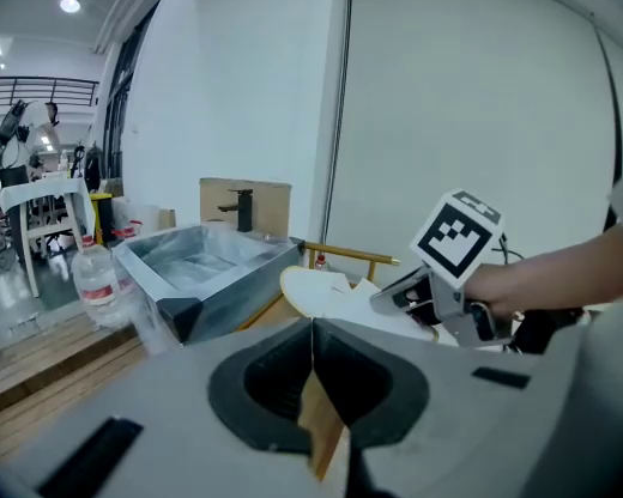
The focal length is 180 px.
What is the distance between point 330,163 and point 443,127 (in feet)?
1.711

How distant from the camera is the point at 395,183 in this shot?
0.697 meters

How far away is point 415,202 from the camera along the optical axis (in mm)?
693

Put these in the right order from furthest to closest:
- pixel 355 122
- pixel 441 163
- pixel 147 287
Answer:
pixel 355 122 → pixel 441 163 → pixel 147 287

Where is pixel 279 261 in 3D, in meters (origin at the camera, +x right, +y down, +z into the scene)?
(-0.098, 0.040, 0.555)

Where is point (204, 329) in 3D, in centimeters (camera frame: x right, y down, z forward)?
(-21.2, 16.7, 32.0)

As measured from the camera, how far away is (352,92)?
623 millimetres

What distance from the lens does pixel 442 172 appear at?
2.012 ft

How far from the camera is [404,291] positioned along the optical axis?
8.15 inches

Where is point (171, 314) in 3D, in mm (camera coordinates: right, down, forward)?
(-234, 117, 256)

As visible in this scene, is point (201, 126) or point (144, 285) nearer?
point (144, 285)

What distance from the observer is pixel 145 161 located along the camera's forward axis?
1151 mm

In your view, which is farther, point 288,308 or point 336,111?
point 336,111

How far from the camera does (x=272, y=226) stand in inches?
30.01

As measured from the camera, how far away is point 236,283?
0.387 m

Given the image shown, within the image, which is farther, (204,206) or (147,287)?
(204,206)

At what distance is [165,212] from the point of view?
1.117m

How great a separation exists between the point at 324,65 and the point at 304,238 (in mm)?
701

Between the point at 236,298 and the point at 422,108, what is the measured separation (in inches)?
37.75

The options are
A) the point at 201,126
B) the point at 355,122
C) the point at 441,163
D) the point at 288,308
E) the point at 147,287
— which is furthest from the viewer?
the point at 201,126

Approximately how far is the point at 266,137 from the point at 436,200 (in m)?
0.779

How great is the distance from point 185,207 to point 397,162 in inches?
49.93

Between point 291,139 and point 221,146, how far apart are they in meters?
0.430
